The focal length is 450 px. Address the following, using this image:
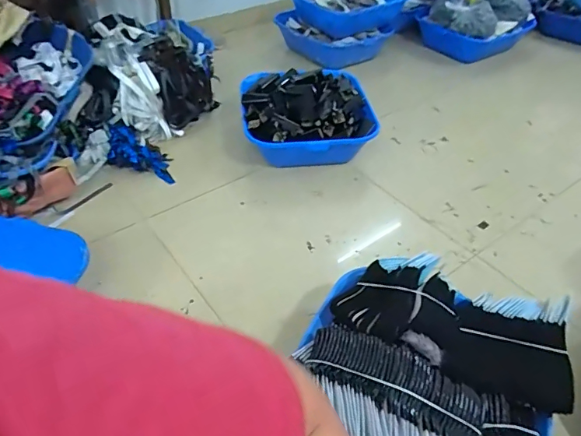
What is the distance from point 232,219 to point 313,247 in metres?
0.327

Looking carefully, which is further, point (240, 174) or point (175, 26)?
point (175, 26)

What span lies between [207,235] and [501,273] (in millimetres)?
991

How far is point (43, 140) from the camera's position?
1.506 metres

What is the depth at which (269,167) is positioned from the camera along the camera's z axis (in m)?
1.806

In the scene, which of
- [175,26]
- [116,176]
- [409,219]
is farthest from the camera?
[175,26]

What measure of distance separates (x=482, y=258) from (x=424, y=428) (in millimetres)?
858

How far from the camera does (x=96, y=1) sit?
203.4 centimetres

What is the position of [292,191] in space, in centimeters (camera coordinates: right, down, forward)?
(0.6, -10.2, 170.9)

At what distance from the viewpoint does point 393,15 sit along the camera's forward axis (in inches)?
95.97

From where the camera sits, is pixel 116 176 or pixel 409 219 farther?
pixel 116 176

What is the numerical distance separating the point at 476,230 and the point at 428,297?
681 millimetres

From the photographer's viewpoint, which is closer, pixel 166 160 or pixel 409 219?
pixel 409 219

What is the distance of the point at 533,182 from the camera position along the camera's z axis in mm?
1814

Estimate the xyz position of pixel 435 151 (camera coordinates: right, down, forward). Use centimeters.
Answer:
(62.6, -28.8, 194.2)

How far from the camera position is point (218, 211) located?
1656mm

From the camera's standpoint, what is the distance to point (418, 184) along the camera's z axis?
1.749 meters

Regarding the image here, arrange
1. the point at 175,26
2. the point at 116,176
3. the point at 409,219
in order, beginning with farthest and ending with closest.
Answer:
the point at 175,26 > the point at 116,176 > the point at 409,219

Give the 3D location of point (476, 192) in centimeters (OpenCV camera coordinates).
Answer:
(72.1, -9.8, 174.0)

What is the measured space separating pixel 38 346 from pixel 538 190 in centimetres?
195.5

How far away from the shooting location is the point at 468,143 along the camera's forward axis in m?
2.024

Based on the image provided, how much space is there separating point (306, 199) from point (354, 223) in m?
0.208

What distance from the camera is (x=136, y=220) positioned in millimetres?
1614
